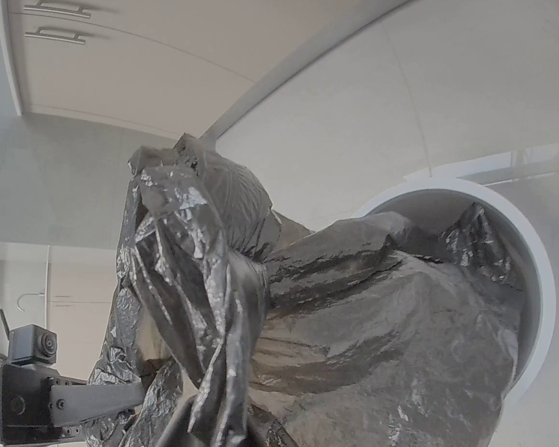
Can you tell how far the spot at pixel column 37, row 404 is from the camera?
3.1 inches
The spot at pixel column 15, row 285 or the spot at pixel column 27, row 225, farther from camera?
the spot at pixel column 15, row 285
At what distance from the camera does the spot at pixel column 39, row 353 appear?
4.5 inches
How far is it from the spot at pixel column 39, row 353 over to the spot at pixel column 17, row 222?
28.0 inches
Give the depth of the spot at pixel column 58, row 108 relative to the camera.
23.4 inches
